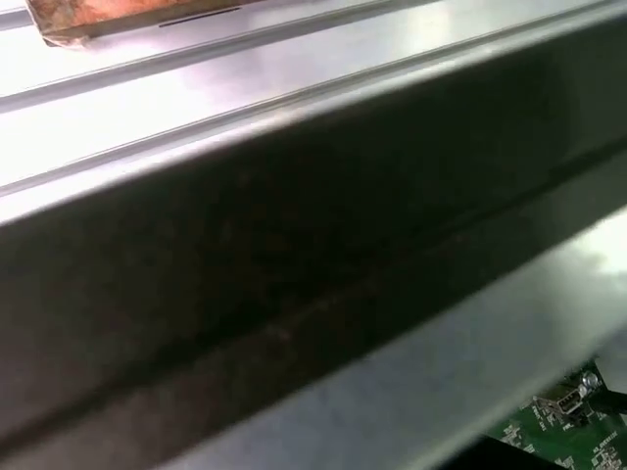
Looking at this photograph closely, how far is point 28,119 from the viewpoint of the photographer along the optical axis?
0.175m

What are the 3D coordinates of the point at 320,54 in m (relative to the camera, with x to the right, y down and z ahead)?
(0.005, -0.103, 0.216)

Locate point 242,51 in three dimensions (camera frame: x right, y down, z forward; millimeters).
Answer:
(-37, -100, 206)

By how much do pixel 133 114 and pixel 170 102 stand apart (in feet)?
0.061

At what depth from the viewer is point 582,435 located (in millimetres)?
192

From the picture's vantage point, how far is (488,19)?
9.79 inches

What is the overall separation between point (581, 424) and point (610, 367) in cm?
4.9

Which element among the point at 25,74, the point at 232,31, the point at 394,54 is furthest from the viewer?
the point at 394,54

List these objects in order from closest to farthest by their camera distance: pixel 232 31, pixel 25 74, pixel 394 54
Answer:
1. pixel 25 74
2. pixel 232 31
3. pixel 394 54

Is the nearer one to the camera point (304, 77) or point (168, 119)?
point (168, 119)

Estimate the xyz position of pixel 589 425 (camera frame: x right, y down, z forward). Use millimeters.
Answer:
(140, 94, 194)

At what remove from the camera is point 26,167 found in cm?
17.0

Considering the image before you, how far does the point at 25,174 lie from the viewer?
169mm

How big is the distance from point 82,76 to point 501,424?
259mm

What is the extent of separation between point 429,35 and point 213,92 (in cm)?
13.8

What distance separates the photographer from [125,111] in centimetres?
18.5

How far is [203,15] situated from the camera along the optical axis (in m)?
0.204

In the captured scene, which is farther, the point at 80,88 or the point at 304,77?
the point at 304,77

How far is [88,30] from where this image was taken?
18.2 cm

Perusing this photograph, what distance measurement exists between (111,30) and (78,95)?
3.7cm

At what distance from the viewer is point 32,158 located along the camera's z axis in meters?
0.172

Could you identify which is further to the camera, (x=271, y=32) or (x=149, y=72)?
(x=271, y=32)

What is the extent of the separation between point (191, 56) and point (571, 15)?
0.256 meters
